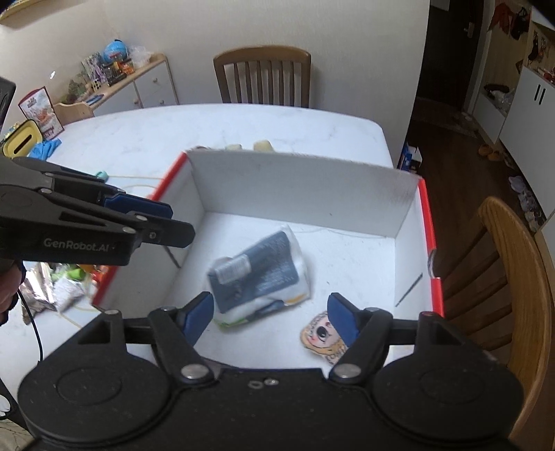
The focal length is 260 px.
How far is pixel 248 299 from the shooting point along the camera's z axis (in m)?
0.255

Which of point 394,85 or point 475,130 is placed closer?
point 394,85

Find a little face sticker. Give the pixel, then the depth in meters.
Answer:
[321,338], 0.228 meters

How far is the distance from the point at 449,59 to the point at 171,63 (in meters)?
2.627

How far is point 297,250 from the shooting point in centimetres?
27.6

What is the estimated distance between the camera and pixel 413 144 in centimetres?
174.4

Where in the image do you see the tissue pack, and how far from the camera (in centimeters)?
(258, 274), 25.9 centimeters

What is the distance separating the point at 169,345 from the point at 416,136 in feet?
7.594

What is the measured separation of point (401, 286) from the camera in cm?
26.0

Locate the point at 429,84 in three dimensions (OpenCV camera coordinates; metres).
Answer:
(1.685, -1.633, 2.033)

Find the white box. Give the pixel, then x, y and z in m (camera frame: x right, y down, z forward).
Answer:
(298,180), at (0.031, -0.066, 0.294)

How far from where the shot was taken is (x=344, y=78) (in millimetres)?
1038

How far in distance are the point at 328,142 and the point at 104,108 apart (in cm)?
92.4

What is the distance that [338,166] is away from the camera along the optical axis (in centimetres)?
26.6

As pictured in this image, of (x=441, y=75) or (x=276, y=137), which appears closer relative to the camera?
(x=276, y=137)

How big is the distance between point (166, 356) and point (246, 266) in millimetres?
185

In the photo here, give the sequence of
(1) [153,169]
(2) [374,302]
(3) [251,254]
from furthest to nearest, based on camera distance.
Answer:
(1) [153,169]
(2) [374,302]
(3) [251,254]

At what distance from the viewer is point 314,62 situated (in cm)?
100.3

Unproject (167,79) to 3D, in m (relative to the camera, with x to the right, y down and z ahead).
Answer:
(-0.578, -0.865, 1.140)

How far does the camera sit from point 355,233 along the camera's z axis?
0.334 metres
